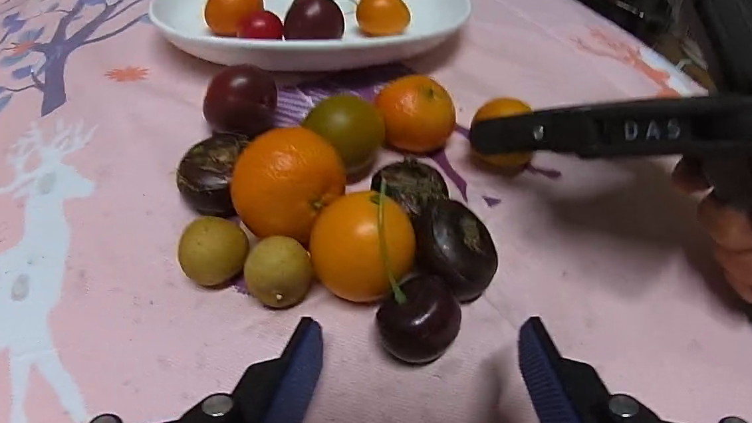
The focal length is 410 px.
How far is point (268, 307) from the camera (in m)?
0.141
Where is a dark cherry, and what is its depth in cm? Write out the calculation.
Location: (419, 320)
Opposite edges: (388, 354), (449, 290)
Size in pixels = sqrt((449 - 388)^2 + (354 - 290)^2) = 88 px
Physical size ≈ 2.9 cm
Depth = focal length * physical size / size in pixels = 410 * 2.9 / 88 = 13.5 cm
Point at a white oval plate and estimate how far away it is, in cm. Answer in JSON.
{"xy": [425, 44], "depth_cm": 23.8}
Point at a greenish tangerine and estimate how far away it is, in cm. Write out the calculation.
Location: (347, 128)
Opposite edges: (323, 98), (375, 158)
Size in pixels = sqrt((375 - 323)^2 + (158 - 98)^2) = 79 px
Physical size ≈ 3.6 cm
Depth = focal length * physical size / size in pixels = 410 * 3.6 / 79 = 18.7 cm
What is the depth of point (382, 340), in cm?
12.9
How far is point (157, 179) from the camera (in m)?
0.169
